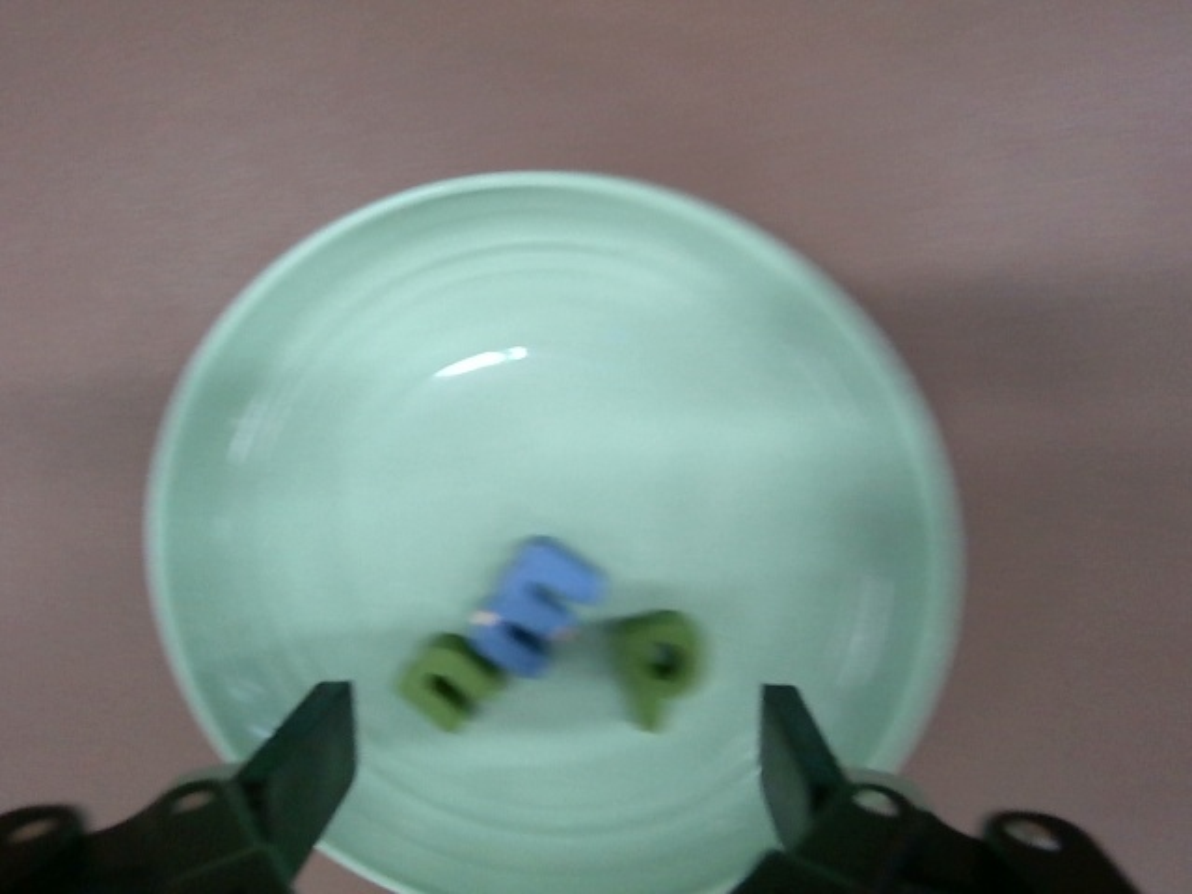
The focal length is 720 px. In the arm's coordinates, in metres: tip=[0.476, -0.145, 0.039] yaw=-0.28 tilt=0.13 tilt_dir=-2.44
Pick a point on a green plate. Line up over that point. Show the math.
Green plate: at (557, 207)
Going straight down, the gripper lands at: (576, 644)
Error right in the image ≈ 0.001 m
Error up in the image ≈ 0.117 m
Image right, in the arm's axes = (cos(yaw), sin(yaw)) = (cos(-0.28), sin(-0.28)) = (0.961, -0.276)
Image up, in the arm's axes = (-sin(yaw), cos(yaw)) = (0.276, 0.961)
Move = error right × image right + error up × image up = 0.001 × (0.961, -0.276) + 0.117 × (0.276, 0.961) = (0.033, 0.112) m
Target = tip + move = (0.476, -0.145) + (0.033, 0.112) = (0.509, -0.033) m
Distance to move = √(0.033² + 0.112²) = 0.117 m
Lined up before moving (within 0.02 m)? 0.117 ≥ 0.02, so no
